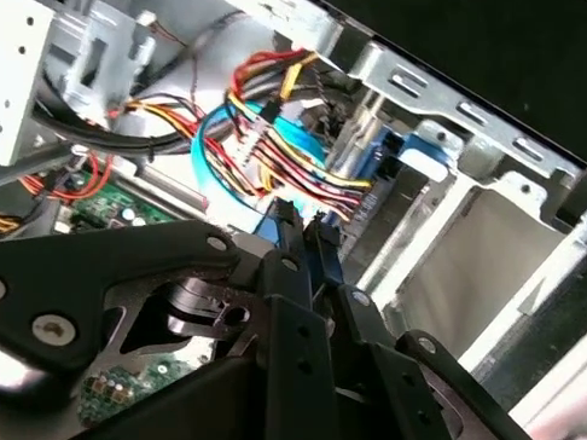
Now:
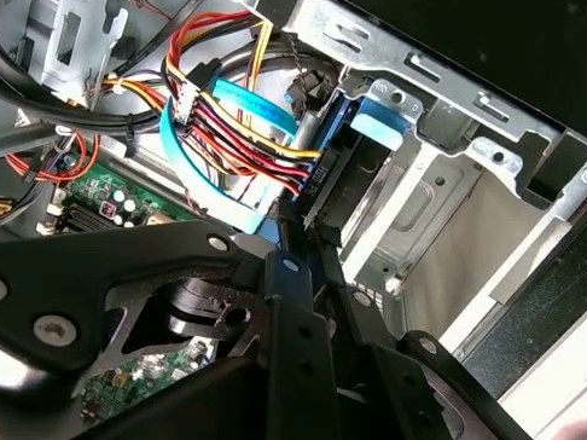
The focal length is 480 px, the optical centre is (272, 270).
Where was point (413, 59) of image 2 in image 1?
[463, 106]
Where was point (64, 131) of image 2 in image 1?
[80, 150]
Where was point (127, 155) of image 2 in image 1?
[136, 174]
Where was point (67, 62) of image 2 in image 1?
[89, 85]
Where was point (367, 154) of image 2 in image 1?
[406, 182]
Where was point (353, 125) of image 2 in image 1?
[401, 158]
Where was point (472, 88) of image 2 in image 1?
[512, 131]
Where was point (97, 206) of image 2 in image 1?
[104, 223]
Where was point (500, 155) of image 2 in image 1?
[527, 187]
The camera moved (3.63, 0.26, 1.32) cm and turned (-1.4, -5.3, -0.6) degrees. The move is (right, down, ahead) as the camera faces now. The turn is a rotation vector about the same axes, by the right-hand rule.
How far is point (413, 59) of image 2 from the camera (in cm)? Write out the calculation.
Same point in image 1: (463, 106)
Lens distortion: small
Without the rotation = (463, 106) rotated by (1.4, 5.3, 0.6) degrees = (520, 88)
Shift in x = 520 − 413 = 107 px
Pixels from centre = 520 − 272 = 248 px
Depth = (focal length × move right − pixels from centre × move ahead) ÷ shift = (480 × 3.63 − 248 × 1.32) ÷ 107 = (1742.4 − 327.36) ÷ 107 = 1415.04 ÷ 107 = 13.2 cm
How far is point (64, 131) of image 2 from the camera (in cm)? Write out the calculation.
Same point in image 1: (80, 150)
Lens distortion: small
Without the rotation = (80, 150) rotated by (1.4, 5.3, 0.6) degrees = (130, 140)
Shift in x = 130 − 64 = 66 px
Pixels from centre = 130 − 272 = -142 px
Depth = (focal length × move right − pixels from centre × move ahead) ÷ shift = (480 × 3.63 − (-142) × 1.32) ÷ 66 = (1742.4 − (-187.44)) ÷ 66 = 1929.84 ÷ 66 = 29.2 cm
